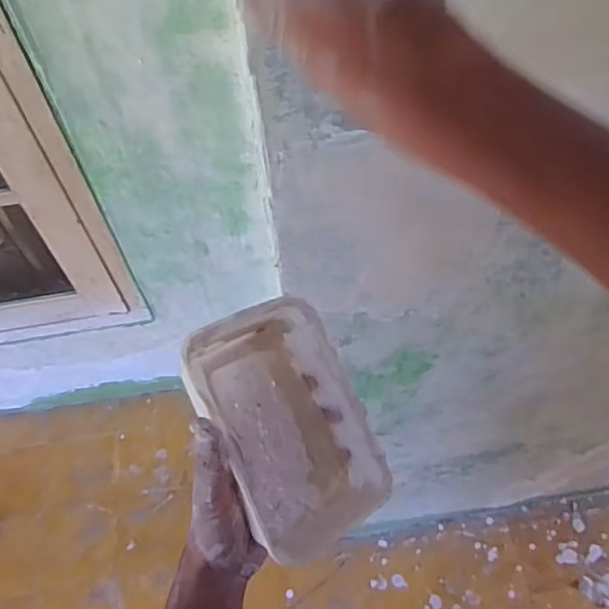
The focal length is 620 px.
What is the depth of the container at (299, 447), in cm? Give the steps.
Edge pixels: (232, 314), (336, 541)
Physical span ≈ 18.3 cm
Span in pixels = sqrt((336 - 232)^2 + (541 - 314)^2) = 250 px
Depth = focal length * physical span / span in pixels = 620 * 18.3 / 250 = 45.4 cm
